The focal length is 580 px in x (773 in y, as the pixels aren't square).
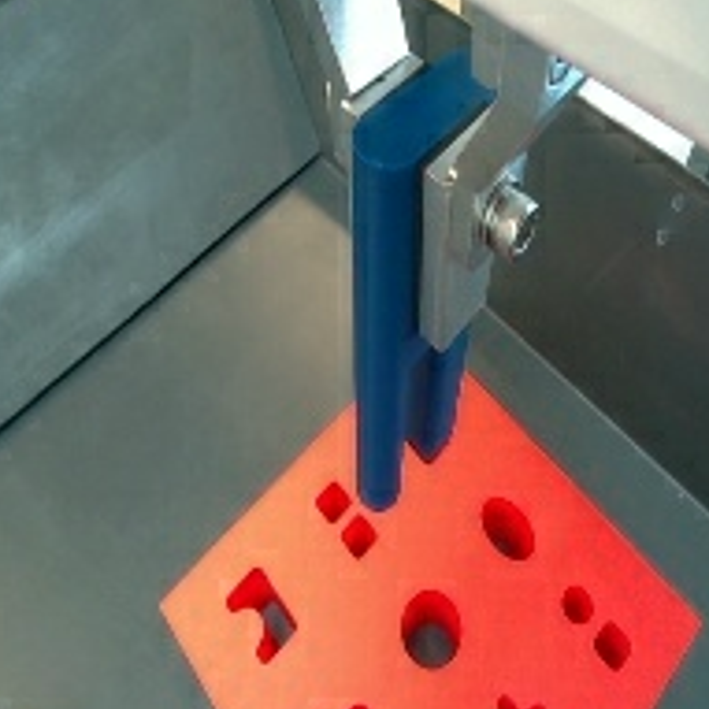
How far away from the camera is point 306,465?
1.261 ft

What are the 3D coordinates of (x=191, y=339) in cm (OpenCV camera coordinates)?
(-13.8, -0.9, 50.2)

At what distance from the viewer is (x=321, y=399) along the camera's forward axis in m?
0.465

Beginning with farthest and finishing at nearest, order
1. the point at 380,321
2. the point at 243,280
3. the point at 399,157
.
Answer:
1. the point at 243,280
2. the point at 380,321
3. the point at 399,157

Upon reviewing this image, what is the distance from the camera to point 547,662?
0.316 meters

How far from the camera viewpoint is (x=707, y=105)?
0.211ft

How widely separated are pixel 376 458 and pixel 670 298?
295 millimetres

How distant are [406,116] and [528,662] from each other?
273 millimetres

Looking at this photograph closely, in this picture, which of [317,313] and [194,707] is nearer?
[194,707]

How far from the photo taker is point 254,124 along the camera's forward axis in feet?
1.793

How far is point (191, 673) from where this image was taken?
1.236ft

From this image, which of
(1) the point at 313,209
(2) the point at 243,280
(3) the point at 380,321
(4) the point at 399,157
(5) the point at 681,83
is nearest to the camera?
(5) the point at 681,83

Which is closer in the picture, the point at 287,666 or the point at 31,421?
the point at 287,666

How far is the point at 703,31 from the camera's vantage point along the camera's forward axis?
6.2 centimetres

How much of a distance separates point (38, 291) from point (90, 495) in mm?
129

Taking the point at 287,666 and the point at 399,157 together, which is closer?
the point at 399,157

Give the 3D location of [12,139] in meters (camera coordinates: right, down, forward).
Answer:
(-0.244, -0.115, 0.433)

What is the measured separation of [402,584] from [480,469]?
7.8 cm

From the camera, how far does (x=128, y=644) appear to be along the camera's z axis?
1.277 feet

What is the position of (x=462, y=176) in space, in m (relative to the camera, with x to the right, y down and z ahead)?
(0.020, -0.025, 0.110)

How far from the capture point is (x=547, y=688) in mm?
310

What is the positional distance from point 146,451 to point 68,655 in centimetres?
12.0

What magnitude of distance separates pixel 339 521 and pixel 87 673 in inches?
7.35
